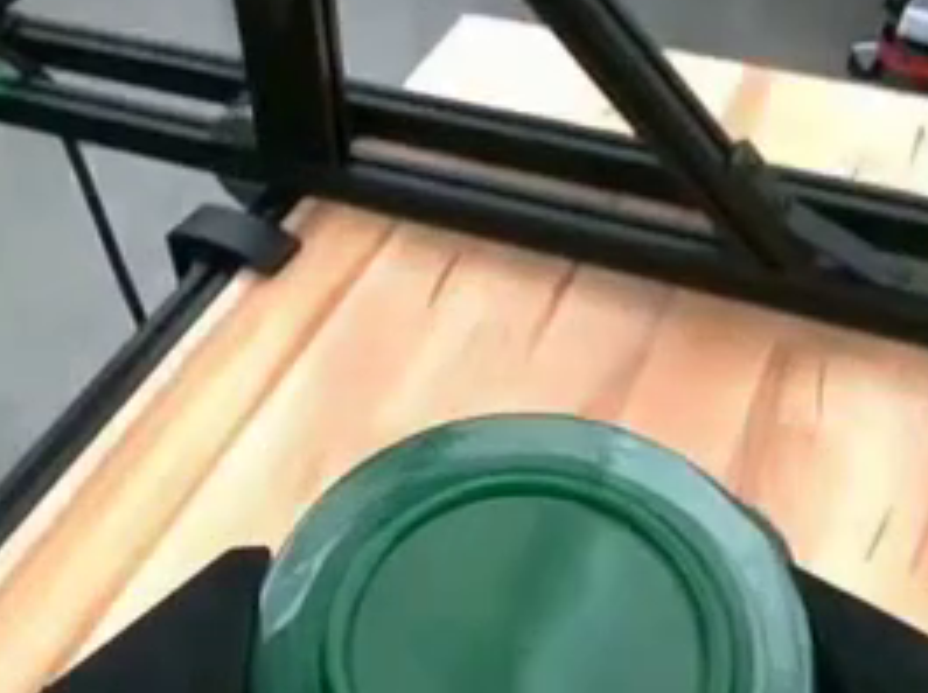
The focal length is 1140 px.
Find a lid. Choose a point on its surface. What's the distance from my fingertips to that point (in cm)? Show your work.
Where the fingertips would meet: at (522, 608), depth: about 10.9 cm
Lid: at (534, 663), depth: about 8.4 cm
Forward = object depth - fingertip depth = 8.4 - 10.9 = -2.5 cm
Right of the fingertips: about -0.1 cm
Down from the fingertips: about 0.0 cm
Straight-line distance = sqrt(forward^2 + right^2 + down^2) = sqrt((-2.5)^2 + (-0.1)^2 + 0.0^2) = 2.5 cm
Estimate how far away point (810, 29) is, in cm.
205.7
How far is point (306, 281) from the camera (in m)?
0.506
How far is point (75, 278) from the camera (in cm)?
166.5
